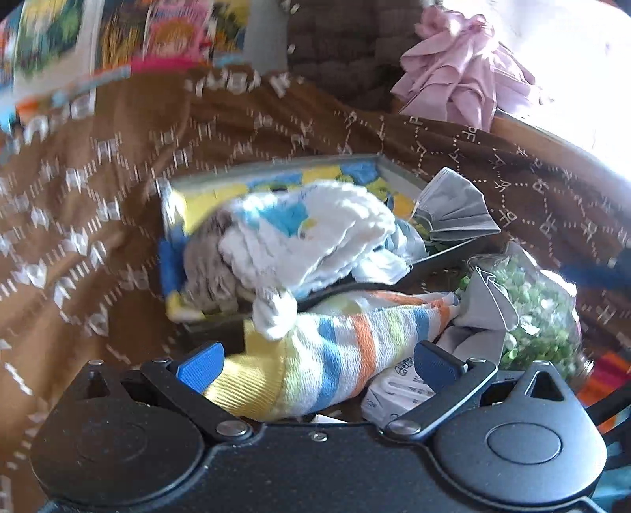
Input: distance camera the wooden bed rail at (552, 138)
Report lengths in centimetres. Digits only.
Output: 40.5
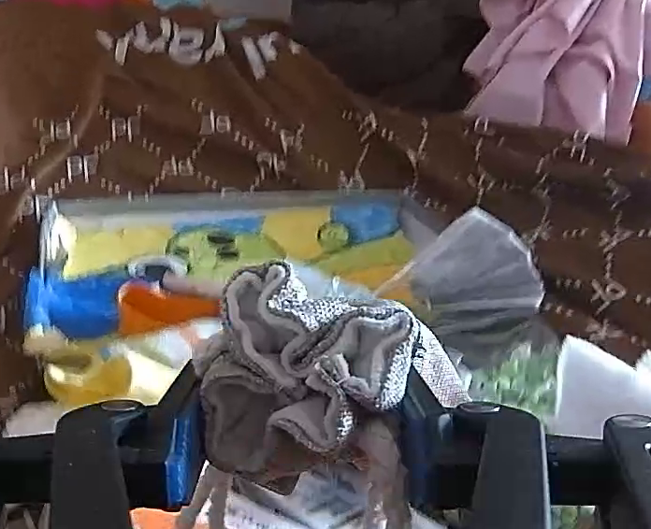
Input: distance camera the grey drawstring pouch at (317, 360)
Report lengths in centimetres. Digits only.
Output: 12.6
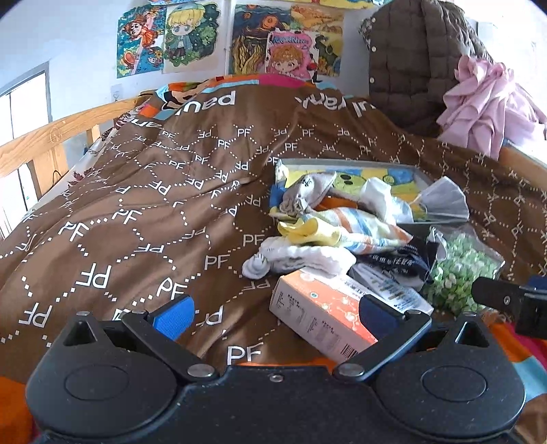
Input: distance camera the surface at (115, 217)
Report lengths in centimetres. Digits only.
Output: 27.3
